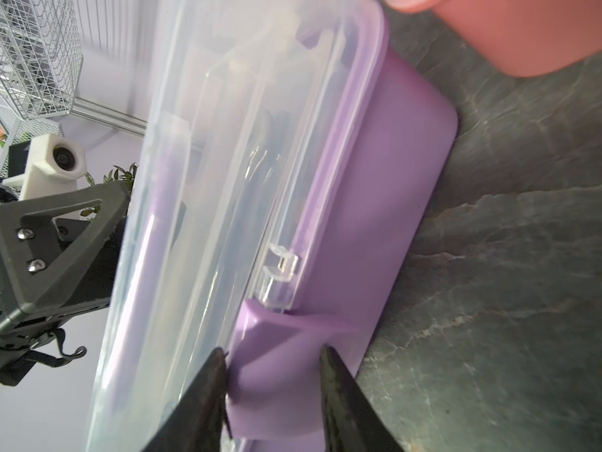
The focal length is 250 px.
1. Quick one: lateral offset from the jaws to the purple latch near 280,332?
right by 0.1 inches
2. To aim the TCP right at the purple latch near 280,332, is that up or down in the image?
A. down
B. up
B.
